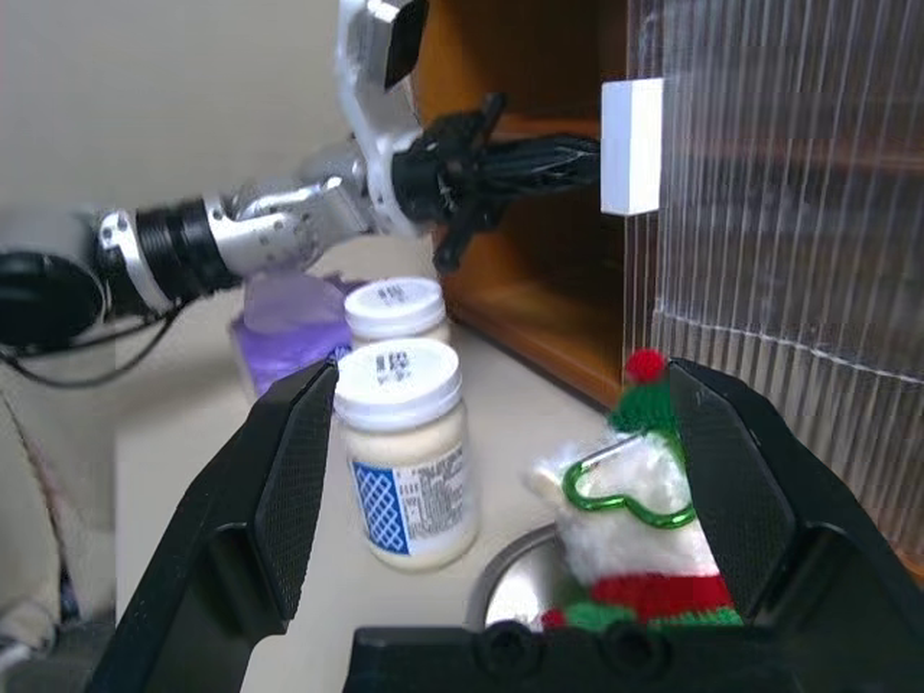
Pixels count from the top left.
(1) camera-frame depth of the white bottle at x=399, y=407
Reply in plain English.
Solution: The white bottle at x=399, y=407 has a depth from the camera of 22.3 centimetres.
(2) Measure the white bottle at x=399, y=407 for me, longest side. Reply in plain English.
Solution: The span of the white bottle at x=399, y=407 along its longest direction is 10.4 centimetres.
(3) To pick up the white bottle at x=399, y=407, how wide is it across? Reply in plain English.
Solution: For the white bottle at x=399, y=407, the width is 4.9 centimetres.
